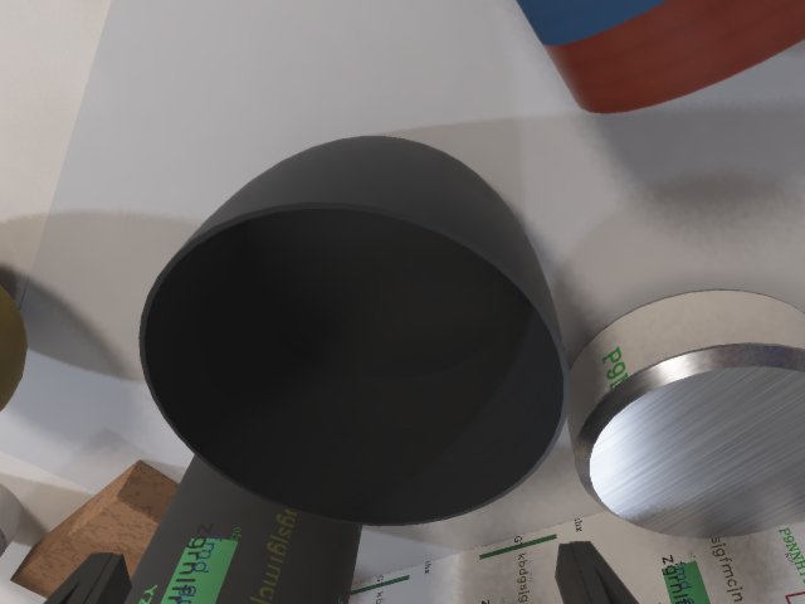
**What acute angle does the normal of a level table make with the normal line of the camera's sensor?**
35°

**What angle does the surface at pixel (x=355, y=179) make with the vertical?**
1°

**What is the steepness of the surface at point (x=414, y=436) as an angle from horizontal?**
84°

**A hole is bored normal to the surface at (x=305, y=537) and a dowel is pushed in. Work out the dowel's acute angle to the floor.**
0°

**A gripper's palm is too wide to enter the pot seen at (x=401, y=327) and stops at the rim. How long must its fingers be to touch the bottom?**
5.6 cm

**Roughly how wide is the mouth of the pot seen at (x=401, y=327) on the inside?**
10.1 cm

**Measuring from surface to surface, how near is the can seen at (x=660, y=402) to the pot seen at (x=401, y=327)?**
2.1 cm

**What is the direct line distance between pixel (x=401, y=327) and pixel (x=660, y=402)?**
8.4 cm

